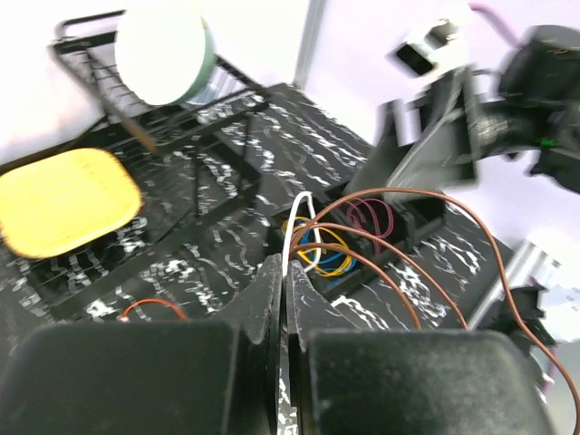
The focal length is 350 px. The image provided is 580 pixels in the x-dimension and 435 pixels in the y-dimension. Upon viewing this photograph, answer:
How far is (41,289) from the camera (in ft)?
1.766

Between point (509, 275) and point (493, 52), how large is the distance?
448mm

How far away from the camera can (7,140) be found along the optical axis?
1.913ft

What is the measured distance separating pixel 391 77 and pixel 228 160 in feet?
1.432

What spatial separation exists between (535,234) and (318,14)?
73.7 centimetres

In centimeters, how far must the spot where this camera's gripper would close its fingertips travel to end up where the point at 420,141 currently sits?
20.0

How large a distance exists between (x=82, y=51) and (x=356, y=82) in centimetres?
62.5

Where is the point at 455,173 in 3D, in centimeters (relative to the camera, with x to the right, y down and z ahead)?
(14.2, -4.1, 30.5)

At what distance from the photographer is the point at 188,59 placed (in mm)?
483

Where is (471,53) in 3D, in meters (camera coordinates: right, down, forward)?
(0.360, -0.335, 0.698)

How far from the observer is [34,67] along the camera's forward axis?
0.540 meters

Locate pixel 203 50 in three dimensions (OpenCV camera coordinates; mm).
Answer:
(-117, -228, 469)

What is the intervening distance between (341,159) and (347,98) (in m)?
0.219

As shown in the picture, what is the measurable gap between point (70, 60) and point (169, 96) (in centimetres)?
19.7

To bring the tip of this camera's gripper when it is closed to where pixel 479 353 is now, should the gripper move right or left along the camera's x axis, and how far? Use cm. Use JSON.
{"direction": "right", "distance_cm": 2.0}

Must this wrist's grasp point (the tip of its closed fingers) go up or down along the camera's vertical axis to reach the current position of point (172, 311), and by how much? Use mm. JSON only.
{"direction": "down", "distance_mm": 124}

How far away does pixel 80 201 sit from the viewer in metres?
0.588

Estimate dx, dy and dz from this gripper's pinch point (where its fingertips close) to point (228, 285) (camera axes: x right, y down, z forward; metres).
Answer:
(-0.105, 0.090, 0.454)

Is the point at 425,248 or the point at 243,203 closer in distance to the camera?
the point at 243,203

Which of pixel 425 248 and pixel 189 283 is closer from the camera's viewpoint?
pixel 189 283

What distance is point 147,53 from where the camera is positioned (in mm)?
515

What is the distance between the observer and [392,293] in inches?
25.75

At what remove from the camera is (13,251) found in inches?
22.19

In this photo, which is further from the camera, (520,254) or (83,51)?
(520,254)

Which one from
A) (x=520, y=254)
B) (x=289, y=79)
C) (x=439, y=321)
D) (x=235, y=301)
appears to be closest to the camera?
(x=235, y=301)

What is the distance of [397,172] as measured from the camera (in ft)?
0.957

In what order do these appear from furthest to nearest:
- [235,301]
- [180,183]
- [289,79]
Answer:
[289,79] > [180,183] > [235,301]
